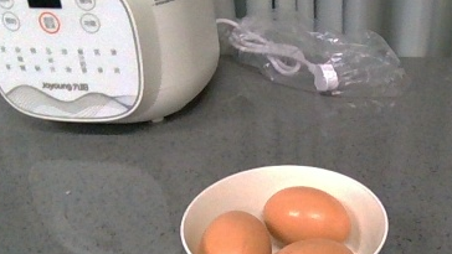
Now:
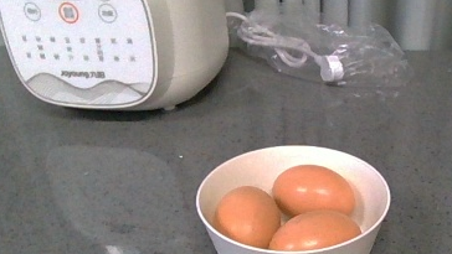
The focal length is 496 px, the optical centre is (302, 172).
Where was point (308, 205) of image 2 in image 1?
[301, 230]
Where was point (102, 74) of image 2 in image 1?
[85, 87]
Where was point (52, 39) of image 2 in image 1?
[33, 49]
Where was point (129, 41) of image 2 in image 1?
[113, 52]
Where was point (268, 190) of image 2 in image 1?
[258, 214]
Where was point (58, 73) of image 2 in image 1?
[40, 85]
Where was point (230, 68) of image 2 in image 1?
[221, 76]
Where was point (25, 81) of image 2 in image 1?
[5, 93]
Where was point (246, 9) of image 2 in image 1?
[237, 14]
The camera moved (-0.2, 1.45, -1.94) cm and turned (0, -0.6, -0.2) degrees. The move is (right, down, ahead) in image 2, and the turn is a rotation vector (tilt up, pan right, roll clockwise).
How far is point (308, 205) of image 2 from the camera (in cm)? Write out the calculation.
In image 1: (301, 230)
Lens distortion: small
With the camera's turn undone = (301, 230) rotated by (0, 0.6, 0.2) degrees = (306, 230)
Parallax in y = 230 - 205 = 25 px
Pixels from centre = 230 - 172 = 58 px
Depth = (focal length * move down - pixels from centre * move ahead) / parallax = (496 * 1.45 - 58 * (-1.94)) / 25 = (719.2 - (-112.52)) / 25 = 831.72 / 25 = 33.3 cm
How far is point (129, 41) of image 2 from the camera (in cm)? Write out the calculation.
In image 1: (113, 52)
Lens distortion: small
With the camera's turn undone = (113, 52) rotated by (0, 0.6, 0.2) degrees = (119, 52)
Parallax in y = 52 - 41 = 11 px
Pixels from centre = 52 - 172 = -120 px
Depth = (focal length * move down - pixels from centre * move ahead) / parallax = (496 * 1.45 - (-120) * (-1.94)) / 11 = (719.2 - 232.8) / 11 = 486.4 / 11 = 44.2 cm
